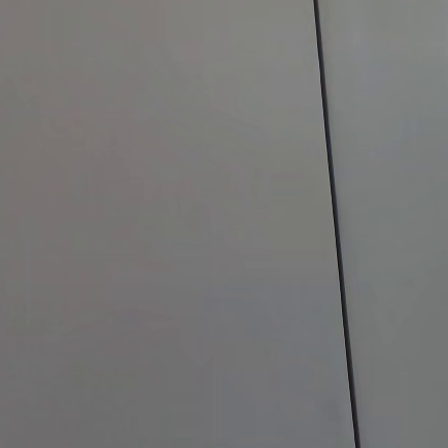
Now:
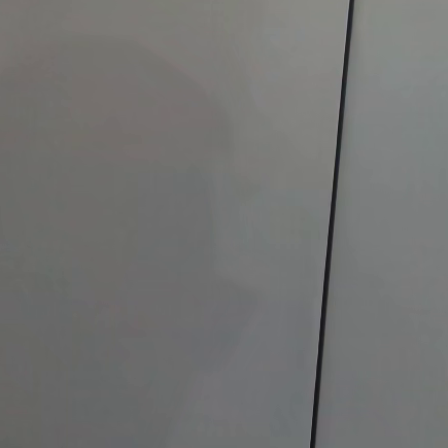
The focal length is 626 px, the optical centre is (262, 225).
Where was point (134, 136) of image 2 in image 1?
[135, 257]
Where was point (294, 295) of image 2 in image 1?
[322, 390]
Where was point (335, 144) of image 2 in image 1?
[335, 225]
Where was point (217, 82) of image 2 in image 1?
[210, 185]
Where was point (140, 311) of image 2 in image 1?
[170, 443]
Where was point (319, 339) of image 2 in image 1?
[356, 431]
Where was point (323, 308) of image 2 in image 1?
[354, 397]
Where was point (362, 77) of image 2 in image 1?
[349, 153]
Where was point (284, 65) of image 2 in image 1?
[272, 155]
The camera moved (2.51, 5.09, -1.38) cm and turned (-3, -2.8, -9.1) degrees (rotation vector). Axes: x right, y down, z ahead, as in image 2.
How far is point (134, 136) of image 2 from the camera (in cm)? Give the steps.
Match in image 1: (135, 257)
Lens distortion: small
Without the rotation = (135, 257) rotated by (3, 2.8, 9.1) degrees = (166, 206)
Disparity in y = 206 - 136 = 70 px
Pixels from centre = 206 - 225 = -19 px
Depth = (focal length * move down - pixels from centre * move ahead) / disparity = (626 * 5.09 - (-19) * (-1.38)) / 70 = (3186.34 - 26.22) / 70 = 3160.12 / 70 = 45.1 cm
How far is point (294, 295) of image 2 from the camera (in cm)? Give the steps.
Match in image 1: (322, 390)
Lens distortion: small
Without the rotation = (322, 390) rotated by (3, 2.8, 9.1) degrees = (328, 366)
Disparity in y = 366 - 295 = 71 px
Pixels from centre = 366 - 225 = 141 px
Depth = (focal length * move down - pixels from centre * move ahead) / disparity = (626 * 5.09 - 141 * (-1.38)) / 71 = (3186.34 - (-194.58)) / 71 = 3380.92 / 71 = 47.6 cm
